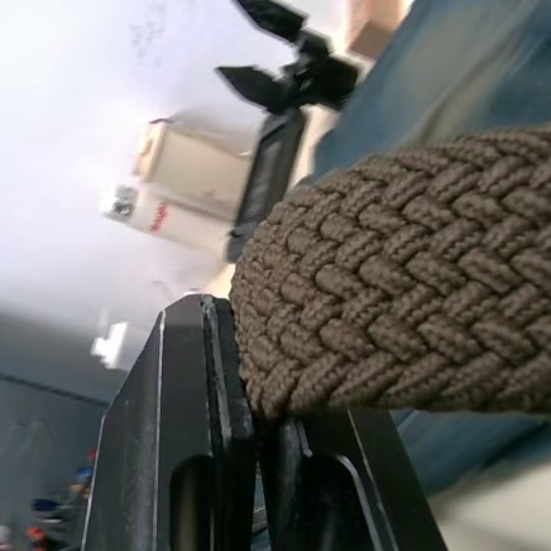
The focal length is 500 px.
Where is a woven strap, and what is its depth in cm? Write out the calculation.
Position in the image: (408, 303)
Edges: (420, 147), (420, 408)
Apparent size = 408 - 147 = 261 px
True size ≈ 3.1 cm
Depth = focal length * true size / apparent size = 500 * 3.1 / 261 = 5.9 cm
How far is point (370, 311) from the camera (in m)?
0.057
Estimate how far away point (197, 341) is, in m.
0.069
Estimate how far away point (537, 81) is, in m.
0.212
